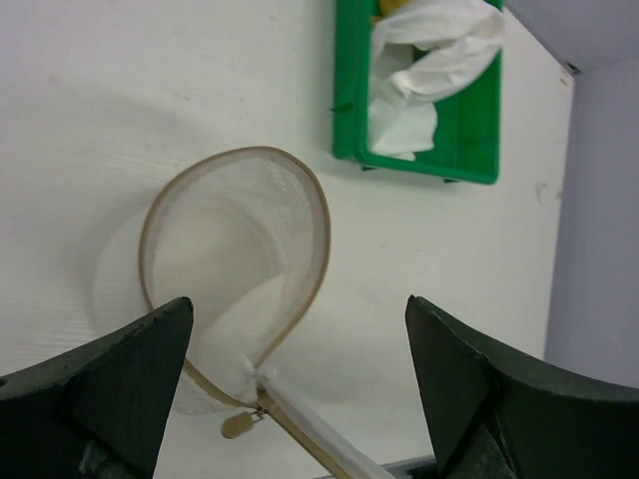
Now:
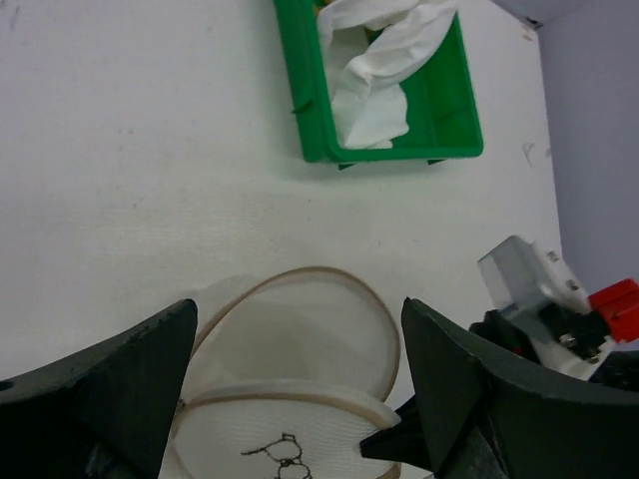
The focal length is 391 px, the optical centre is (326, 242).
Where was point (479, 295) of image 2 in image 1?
[465, 314]
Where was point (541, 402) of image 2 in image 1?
on the gripper
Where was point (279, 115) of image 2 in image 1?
[318, 109]
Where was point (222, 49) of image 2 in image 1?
[280, 39]
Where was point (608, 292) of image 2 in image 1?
moved
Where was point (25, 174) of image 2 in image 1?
[90, 117]
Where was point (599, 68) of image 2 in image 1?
[625, 126]
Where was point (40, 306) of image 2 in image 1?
[80, 236]
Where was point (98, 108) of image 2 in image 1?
[162, 71]
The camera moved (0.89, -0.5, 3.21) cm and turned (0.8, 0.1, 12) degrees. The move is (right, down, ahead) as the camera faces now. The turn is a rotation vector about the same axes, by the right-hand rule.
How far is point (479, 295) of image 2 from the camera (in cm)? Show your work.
Match in image 1: (465, 314)
Lens distortion: small
With the camera's turn undone = (465, 314) rotated by (-0.8, -0.1, -12) degrees = (477, 289)
Parallax in y = 289 − 295 = -6 px, too small to triangulate
Depth by eye ≈ 54.5 cm
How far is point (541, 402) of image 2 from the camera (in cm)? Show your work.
Match in image 1: it moves with the camera, so can't triangulate
Depth by eye ≈ 6.2 cm
